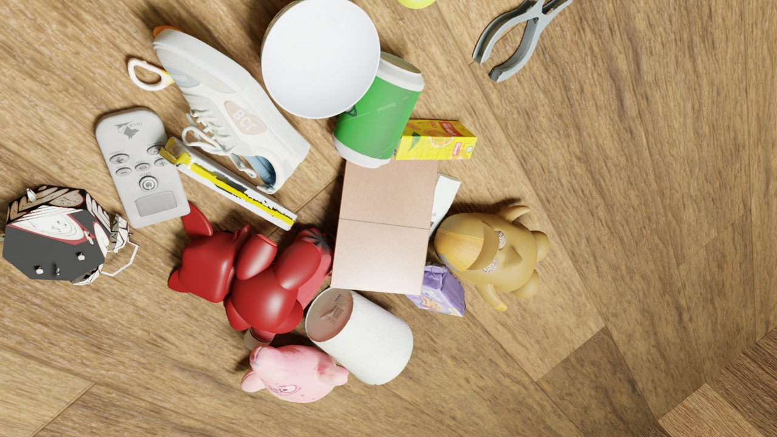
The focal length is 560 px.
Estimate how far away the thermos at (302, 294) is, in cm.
88.3
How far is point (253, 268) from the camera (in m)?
0.720
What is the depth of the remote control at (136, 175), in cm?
68.3
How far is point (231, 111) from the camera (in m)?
0.605
